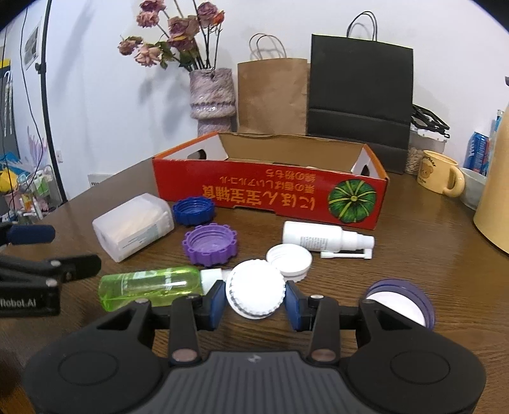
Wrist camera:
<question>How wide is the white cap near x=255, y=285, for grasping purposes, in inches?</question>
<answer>1.4</answer>
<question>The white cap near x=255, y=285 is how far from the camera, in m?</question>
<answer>0.139</answer>
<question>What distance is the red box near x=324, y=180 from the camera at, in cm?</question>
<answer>26.6</answer>
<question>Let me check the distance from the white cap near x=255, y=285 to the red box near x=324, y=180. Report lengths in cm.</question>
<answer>17.7</answer>
